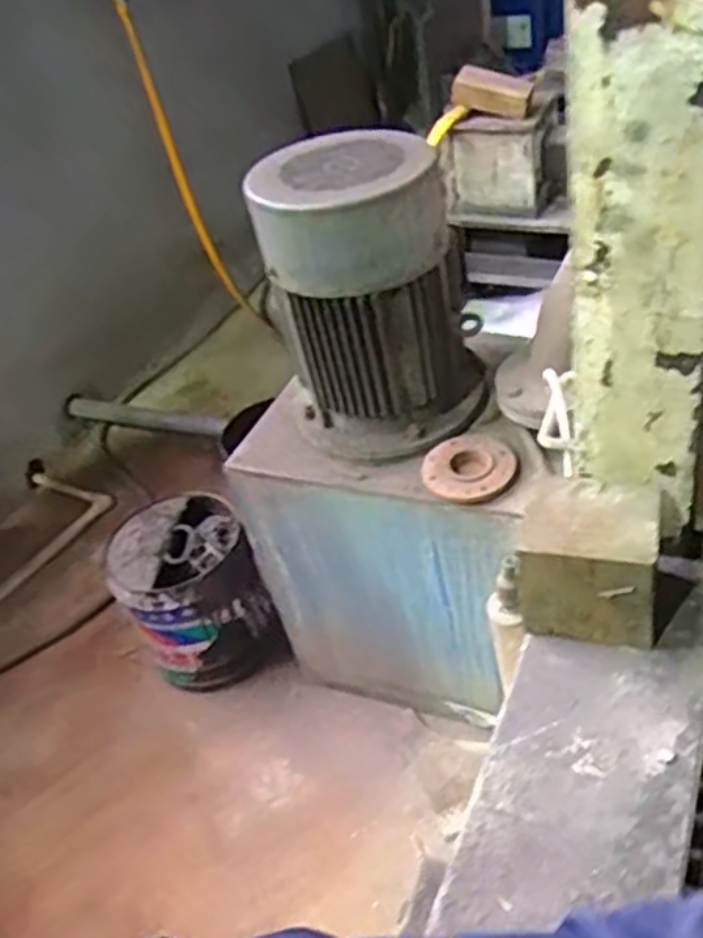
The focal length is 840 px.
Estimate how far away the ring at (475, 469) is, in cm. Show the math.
Edge pixels: (420, 470), (519, 470)
Real span ≈ 13.9 cm
Span in the image = 519 − 420 = 99 px
Distance = focal length × real span / span in the image = 840 × 13.9 / 99 = 117.9 cm
